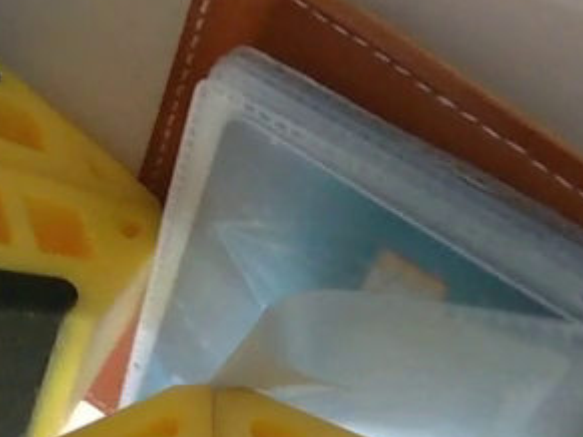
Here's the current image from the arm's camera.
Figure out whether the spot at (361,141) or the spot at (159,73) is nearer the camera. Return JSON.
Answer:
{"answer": "spot at (361,141)"}
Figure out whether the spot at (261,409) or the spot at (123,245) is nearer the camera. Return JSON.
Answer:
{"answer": "spot at (261,409)"}
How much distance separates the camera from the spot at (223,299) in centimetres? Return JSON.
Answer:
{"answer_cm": 11.3}
